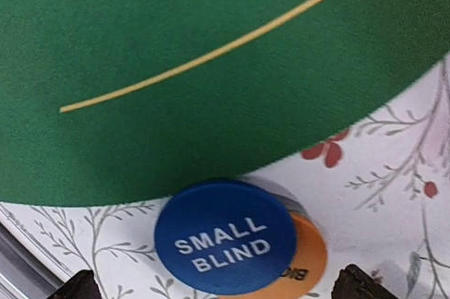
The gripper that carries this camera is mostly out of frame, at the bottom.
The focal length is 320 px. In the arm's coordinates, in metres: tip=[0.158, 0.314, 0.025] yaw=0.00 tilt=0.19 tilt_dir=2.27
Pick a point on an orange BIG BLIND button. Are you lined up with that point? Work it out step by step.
Orange BIG BLIND button: pixel (300, 277)
Spot straight below the gripper: (220, 269)
Error right in the image: about 0.029 m
Error up in the image: about -0.008 m
Image right, in the arm's axes = (cos(yaw), sin(yaw)) = (cos(0.00), sin(0.00)) = (1.000, 0.000)
Image up, in the arm's axes = (-sin(yaw), cos(yaw)) = (0.000, 1.000)
Move = error right * image right + error up * image up = 0.029 * (1.000, 0.000) + (-0.008) * (0.000, 1.000) = (0.029, -0.008) m
Goal = tip + move = (0.158, 0.314) + (0.029, -0.008) = (0.187, 0.306) m
Length of the move = sqrt(0.029^2 + (-0.008)^2) = 0.030 m
Lined up (within 0.02 m)? 0.030 >= 0.02, so no
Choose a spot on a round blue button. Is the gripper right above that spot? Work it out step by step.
Round blue button: pixel (225, 234)
Spot straight below the gripper: (220, 269)
Error right in the image: about 0.001 m
Error up in the image: about 0.015 m
Image right, in the arm's axes = (cos(yaw), sin(yaw)) = (cos(0.00), sin(0.00)) = (1.000, 0.000)
Image up, in the arm's axes = (-sin(yaw), cos(yaw)) = (0.000, 1.000)
Move = error right * image right + error up * image up = 0.001 * (1.000, 0.000) + 0.015 * (0.000, 1.000) = (0.001, 0.015) m
Goal = tip + move = (0.158, 0.314) + (0.001, 0.015) = (0.159, 0.329) m
Length of the move = sqrt(0.001^2 + 0.015^2) = 0.015 m
Lined up (within 0.02 m)? 0.015 < 0.02, so yes
